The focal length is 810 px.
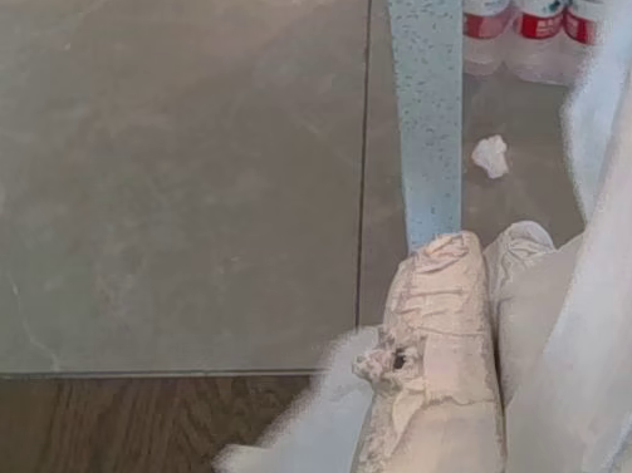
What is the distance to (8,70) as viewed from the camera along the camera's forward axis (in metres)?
1.094

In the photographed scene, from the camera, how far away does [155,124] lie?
1011 millimetres

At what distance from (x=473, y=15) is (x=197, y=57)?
35.2 centimetres

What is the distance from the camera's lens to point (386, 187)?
91.3 cm

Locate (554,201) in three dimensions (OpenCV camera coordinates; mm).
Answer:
(265, -39, 883)

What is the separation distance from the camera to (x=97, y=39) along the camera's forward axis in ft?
3.634

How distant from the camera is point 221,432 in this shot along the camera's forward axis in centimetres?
78.1

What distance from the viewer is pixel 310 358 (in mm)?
807

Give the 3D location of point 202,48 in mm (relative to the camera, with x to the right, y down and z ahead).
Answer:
(-140, -236, 1075)

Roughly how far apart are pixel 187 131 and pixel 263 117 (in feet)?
0.296

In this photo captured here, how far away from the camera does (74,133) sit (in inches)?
40.12

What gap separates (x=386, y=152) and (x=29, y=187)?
41.2cm

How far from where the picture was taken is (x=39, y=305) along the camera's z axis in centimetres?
88.8

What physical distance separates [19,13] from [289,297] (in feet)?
1.940

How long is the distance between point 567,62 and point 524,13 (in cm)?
8.3

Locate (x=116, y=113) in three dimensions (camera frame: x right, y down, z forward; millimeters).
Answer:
(-238, -145, 1029)

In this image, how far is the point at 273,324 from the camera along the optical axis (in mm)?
838
